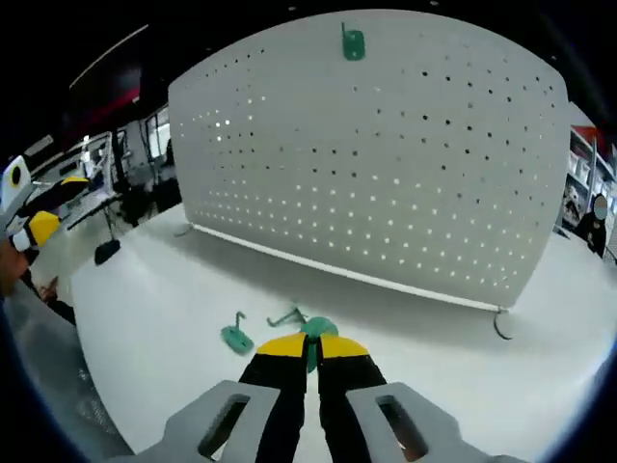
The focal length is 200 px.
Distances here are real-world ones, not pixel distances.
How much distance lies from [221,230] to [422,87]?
0.426m

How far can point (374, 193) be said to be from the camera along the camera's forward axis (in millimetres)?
232

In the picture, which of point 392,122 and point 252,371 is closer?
point 252,371

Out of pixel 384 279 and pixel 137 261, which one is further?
pixel 137 261

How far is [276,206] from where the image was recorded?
0.309 meters

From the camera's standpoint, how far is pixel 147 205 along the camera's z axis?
114.80 inches

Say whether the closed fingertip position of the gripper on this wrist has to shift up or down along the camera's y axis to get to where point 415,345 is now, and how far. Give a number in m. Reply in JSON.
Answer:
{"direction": "down", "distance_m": 0.071}

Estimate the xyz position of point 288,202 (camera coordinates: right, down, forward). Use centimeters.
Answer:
(-3.4, -5.4, 29.5)

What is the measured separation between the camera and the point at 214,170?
33.4 centimetres

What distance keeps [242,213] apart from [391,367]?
330mm

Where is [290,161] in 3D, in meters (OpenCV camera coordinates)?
(-0.029, -0.105, 0.261)

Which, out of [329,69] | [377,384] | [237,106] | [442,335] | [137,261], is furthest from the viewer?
[137,261]

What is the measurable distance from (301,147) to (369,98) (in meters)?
0.107

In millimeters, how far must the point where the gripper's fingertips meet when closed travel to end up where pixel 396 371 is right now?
124

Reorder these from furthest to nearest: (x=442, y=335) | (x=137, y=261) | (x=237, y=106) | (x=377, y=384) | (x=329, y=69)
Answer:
(x=137, y=261) → (x=237, y=106) → (x=442, y=335) → (x=329, y=69) → (x=377, y=384)

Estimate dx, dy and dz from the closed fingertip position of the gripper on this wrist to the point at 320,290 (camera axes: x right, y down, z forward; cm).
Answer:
(0.1, 1.8, 15.7)

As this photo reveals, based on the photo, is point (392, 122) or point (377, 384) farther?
point (392, 122)

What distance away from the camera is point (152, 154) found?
3.518 metres

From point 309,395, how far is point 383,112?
30.0cm

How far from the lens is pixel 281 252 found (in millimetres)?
354

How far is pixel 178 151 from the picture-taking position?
36.1cm

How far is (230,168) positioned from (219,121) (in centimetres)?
8.9

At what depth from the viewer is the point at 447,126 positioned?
155 millimetres

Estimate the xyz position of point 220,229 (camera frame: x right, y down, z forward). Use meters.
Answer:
(-0.196, -0.022, 0.406)

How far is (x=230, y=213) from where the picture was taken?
0.367 metres

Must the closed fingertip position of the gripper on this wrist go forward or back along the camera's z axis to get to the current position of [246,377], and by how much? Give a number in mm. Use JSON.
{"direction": "back", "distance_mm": 67}

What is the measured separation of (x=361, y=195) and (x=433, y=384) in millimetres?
239
